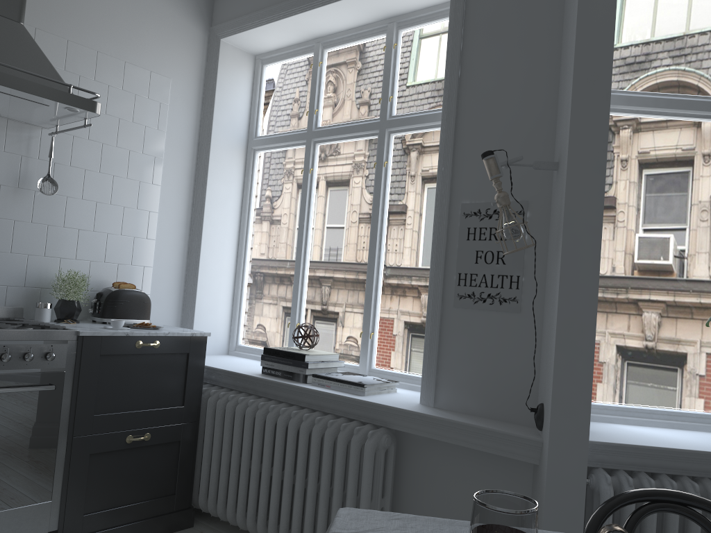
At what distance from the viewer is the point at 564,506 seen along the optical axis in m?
2.07

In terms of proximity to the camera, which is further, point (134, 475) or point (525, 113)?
point (134, 475)

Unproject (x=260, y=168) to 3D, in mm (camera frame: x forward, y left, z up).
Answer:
(4126, 640, 658)

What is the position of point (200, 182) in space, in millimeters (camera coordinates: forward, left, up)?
(3939, 993, 540)

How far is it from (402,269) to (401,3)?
1422mm

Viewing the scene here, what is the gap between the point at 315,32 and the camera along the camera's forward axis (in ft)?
12.3

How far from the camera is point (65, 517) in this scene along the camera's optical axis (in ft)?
9.02

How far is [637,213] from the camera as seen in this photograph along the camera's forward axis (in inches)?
108

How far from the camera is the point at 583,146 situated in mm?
2136

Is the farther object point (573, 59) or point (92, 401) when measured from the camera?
point (92, 401)

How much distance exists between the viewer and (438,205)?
2789 millimetres

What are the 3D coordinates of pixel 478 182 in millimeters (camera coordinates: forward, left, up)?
(2667, -531, 365)

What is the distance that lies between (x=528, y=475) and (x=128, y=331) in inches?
76.0

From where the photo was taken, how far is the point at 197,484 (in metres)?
3.34

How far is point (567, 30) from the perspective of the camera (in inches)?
92.9

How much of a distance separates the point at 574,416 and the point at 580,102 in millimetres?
1083

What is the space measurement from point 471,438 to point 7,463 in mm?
1914

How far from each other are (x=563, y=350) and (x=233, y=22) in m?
2.92

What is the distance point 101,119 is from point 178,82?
0.59 m

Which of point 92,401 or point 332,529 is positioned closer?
point 332,529

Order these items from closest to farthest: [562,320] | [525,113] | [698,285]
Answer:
1. [562,320]
2. [525,113]
3. [698,285]

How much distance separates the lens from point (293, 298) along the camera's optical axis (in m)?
3.76

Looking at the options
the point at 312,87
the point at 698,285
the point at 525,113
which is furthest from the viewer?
the point at 312,87
